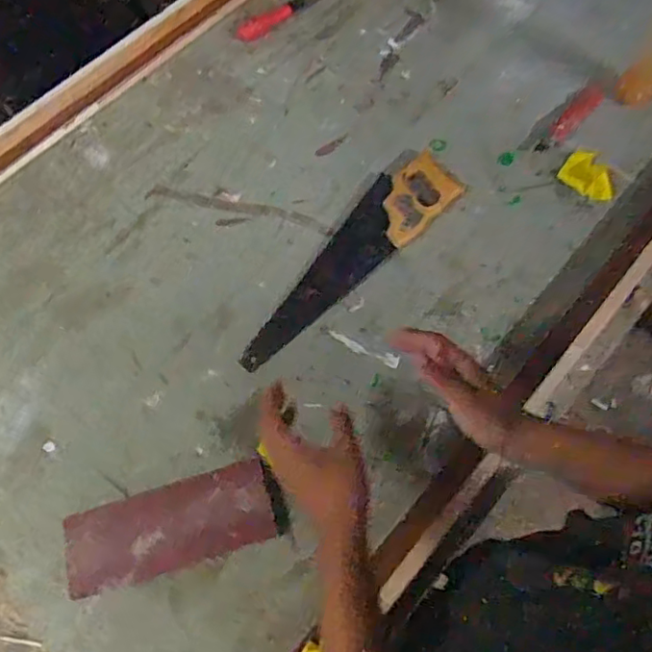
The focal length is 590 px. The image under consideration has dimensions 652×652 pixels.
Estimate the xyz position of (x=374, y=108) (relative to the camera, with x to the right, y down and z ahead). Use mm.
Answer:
(82, -368, 997)

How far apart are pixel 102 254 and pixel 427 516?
58.2 cm

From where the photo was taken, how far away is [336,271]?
0.83 metres

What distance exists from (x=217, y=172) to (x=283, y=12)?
0.35 meters

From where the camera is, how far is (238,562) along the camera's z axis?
2.193 ft

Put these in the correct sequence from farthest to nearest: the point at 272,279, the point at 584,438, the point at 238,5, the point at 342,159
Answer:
the point at 238,5
the point at 342,159
the point at 272,279
the point at 584,438

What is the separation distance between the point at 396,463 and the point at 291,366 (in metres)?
0.18

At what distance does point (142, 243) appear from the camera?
2.850ft

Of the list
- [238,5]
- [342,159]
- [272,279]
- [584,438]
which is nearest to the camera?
[584,438]

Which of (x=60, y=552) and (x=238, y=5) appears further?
(x=238, y=5)

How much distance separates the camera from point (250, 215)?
0.89 m

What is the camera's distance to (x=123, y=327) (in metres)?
0.82

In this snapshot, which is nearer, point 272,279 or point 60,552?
point 60,552

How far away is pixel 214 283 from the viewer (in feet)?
2.74

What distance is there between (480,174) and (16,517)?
2.554ft

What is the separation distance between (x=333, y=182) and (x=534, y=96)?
0.35 metres

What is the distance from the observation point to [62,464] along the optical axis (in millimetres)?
727

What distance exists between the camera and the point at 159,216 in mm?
891

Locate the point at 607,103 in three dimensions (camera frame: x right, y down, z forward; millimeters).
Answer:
(442, -350, 927)

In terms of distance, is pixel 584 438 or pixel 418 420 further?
pixel 418 420

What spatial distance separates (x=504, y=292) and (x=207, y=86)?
60.9 cm

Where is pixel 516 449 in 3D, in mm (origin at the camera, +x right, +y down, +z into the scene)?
(170, 110, 525)

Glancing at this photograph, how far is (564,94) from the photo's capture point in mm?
927
